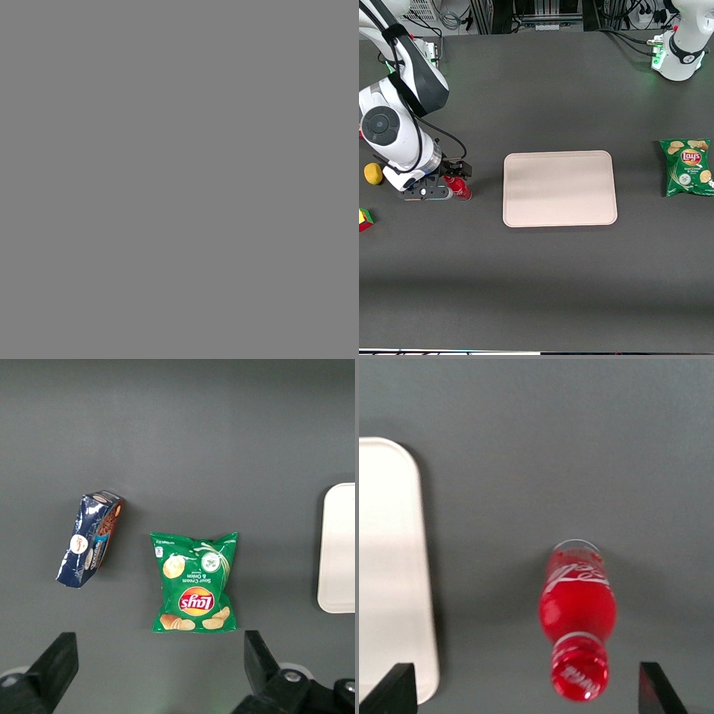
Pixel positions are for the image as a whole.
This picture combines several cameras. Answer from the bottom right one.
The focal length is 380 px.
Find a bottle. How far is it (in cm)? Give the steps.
Location: (577, 613)
Endpoints: (539, 621), (616, 621)
Apparent span = 616 - 539 = 77 px
Physical span ≈ 4.9 cm
Depth = focal length × physical span / apparent span = 380 × 4.9 / 77 = 24.2 cm
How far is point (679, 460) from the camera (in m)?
0.340
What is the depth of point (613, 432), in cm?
33.7
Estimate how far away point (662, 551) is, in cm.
35.8
